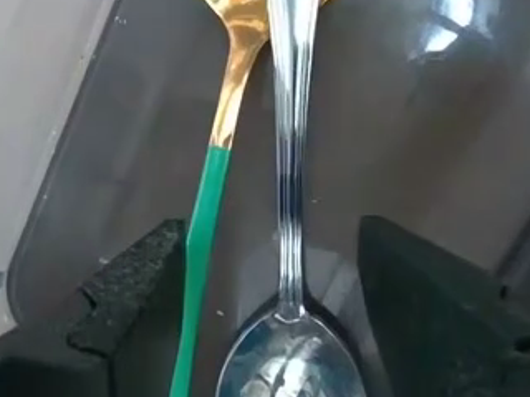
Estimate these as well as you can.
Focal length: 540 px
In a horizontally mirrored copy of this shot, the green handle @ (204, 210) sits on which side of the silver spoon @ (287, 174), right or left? Right.
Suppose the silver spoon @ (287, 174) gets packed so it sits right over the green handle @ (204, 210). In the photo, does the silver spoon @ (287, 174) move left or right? Left.
